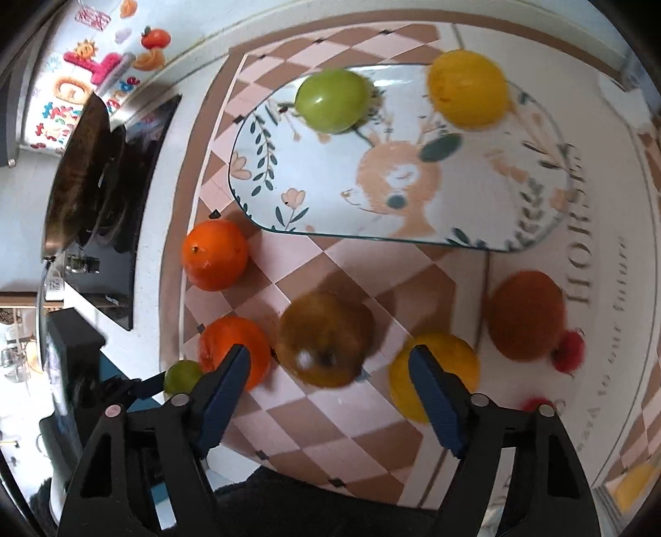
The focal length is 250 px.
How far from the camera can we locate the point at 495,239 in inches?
5.25

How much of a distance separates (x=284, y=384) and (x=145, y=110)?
603mm

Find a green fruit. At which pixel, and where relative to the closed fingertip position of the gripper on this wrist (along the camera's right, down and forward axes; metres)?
(333, 100), offset (0.002, -0.161, 0.017)

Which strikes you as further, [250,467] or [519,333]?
[250,467]

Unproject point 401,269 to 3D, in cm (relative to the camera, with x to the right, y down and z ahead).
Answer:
(5.2, -0.7, 17.8)

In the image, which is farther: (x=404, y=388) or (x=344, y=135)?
(x=344, y=135)

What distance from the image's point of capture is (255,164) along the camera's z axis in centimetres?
20.7

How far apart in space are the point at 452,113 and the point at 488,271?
11.2 cm

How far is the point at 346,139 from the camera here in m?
0.187

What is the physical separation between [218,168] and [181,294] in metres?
0.147

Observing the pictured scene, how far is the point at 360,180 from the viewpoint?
7.16 inches

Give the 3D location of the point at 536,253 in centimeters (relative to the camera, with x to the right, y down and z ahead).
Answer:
(15.3, -2.0, 14.1)

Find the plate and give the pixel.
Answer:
(289, 174)

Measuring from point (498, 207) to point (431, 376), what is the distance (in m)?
0.131

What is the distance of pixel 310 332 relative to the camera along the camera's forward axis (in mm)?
135

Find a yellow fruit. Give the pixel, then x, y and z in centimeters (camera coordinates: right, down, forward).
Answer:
[450,352], at (6.7, 4.0, 12.5)

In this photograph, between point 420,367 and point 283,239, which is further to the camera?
point 283,239

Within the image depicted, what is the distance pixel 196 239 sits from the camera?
0.187 meters

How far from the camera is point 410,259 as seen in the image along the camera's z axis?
0.576ft

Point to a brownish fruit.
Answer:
[326,337]

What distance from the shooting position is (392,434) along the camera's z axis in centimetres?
17.3
